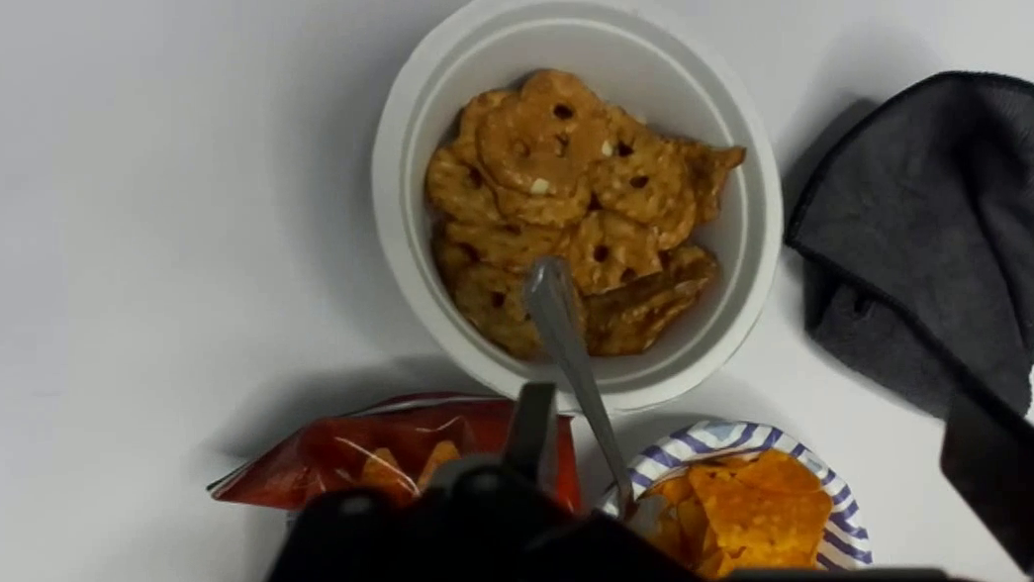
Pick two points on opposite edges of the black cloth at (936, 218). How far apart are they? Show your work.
True size ~ 15.0 cm
Endpoints: (888, 387), (978, 73)
Apparent size = sqrt((978 - 888)**2 + (387 - 73)**2) = 327 px
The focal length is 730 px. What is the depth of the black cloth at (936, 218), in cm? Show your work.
Distance from the camera = focal length * true size / apparent size = 730 * 15.0 / 327 = 33.5 cm
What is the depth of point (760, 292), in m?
0.279
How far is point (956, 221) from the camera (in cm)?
36.7
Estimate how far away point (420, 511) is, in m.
0.115
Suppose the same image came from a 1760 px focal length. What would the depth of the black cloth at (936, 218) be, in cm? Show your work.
Distance from the camera = focal length * true size / apparent size = 1760 * 15.0 / 327 = 80.7 cm
